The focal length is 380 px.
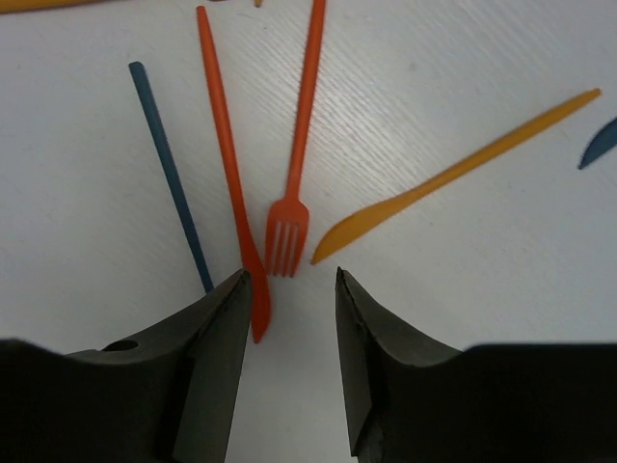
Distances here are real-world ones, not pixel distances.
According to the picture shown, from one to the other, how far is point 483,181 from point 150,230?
0.195 meters

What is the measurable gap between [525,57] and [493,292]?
13.8 cm

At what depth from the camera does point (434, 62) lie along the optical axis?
0.678 ft

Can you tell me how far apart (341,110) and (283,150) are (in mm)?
39

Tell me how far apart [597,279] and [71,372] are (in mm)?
286

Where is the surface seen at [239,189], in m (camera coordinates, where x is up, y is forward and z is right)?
(0.027, 0.211, -0.039)

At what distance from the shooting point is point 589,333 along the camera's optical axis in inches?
9.58

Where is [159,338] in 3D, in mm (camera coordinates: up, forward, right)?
(-22, 81, -32)

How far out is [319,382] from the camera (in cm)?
23.9

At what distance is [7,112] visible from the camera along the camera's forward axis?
20.0cm

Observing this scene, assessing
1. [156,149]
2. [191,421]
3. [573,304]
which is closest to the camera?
[191,421]

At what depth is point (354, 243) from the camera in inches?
8.79

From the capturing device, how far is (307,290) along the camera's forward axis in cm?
22.7

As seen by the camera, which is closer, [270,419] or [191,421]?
[191,421]

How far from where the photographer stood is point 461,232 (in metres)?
0.226

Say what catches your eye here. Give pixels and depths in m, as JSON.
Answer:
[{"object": "red fork", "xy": [287, 231], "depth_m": 0.211}]

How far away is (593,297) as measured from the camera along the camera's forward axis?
0.783 ft

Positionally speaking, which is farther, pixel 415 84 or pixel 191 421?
pixel 415 84
